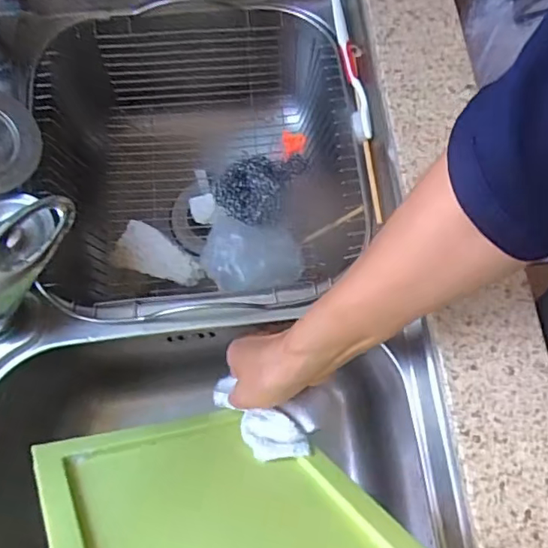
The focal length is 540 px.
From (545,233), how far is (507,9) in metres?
0.401

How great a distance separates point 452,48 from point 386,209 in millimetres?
177

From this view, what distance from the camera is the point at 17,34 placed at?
583 millimetres

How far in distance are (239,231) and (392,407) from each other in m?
0.259

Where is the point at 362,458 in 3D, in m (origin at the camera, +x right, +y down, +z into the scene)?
(0.100, 0.209, 0.610)

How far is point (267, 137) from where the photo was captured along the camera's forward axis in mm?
678

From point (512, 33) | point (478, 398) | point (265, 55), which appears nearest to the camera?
point (478, 398)

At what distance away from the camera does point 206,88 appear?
663 mm

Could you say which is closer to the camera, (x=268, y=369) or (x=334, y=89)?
(x=268, y=369)

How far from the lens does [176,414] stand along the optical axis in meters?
0.619

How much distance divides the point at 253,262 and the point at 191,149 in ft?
0.689

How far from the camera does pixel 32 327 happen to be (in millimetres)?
482

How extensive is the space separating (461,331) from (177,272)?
0.304 meters

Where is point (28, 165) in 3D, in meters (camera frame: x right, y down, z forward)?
(-0.223, -0.098, 0.496)

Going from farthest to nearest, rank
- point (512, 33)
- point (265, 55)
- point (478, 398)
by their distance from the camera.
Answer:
1. point (265, 55)
2. point (512, 33)
3. point (478, 398)

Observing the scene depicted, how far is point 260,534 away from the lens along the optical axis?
42.1 cm

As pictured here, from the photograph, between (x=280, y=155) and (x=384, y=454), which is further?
(x=280, y=155)

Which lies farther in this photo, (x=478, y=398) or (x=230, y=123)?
(x=230, y=123)

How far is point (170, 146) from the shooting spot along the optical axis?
66.9 centimetres

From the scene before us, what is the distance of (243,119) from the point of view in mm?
685

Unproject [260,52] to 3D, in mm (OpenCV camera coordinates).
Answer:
(-16, -256, 628)

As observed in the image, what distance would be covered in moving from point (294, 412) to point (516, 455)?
0.584 ft

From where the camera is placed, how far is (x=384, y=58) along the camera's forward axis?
0.528 metres
